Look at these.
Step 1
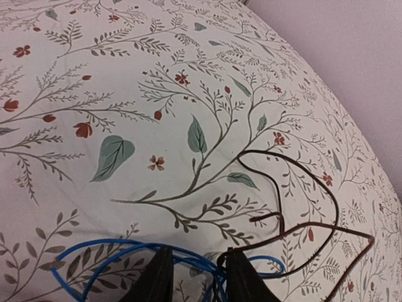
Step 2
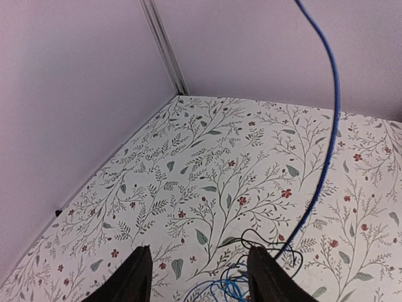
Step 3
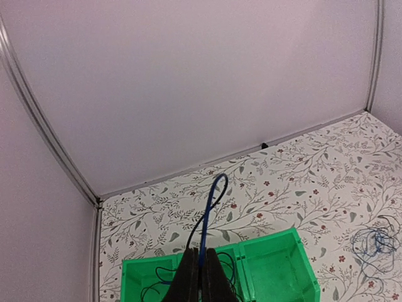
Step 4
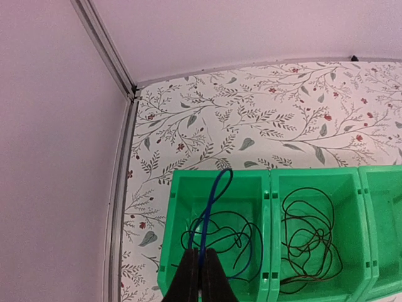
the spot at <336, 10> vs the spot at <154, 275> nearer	spot at <154, 275>
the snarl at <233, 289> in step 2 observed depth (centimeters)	24.1
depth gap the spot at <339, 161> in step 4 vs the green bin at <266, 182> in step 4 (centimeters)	7.2
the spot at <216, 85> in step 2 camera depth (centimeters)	67.4
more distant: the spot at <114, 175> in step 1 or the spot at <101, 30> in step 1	spot at <101, 30> in step 1
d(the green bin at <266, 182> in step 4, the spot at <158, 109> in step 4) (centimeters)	29.3
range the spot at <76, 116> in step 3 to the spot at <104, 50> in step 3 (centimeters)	19.6
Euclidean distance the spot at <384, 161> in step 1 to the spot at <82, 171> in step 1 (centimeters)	56.2
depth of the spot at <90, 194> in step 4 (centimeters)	34.3
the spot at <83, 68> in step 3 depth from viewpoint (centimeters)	44.9
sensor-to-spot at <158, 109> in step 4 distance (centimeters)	44.7
